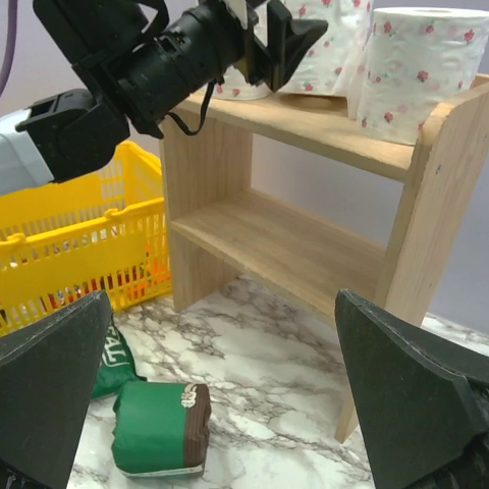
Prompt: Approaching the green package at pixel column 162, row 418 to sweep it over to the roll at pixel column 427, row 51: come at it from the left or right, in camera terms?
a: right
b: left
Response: b

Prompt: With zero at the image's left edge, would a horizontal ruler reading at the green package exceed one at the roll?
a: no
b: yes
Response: a

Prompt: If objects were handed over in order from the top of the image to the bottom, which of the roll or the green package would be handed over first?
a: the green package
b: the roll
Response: b

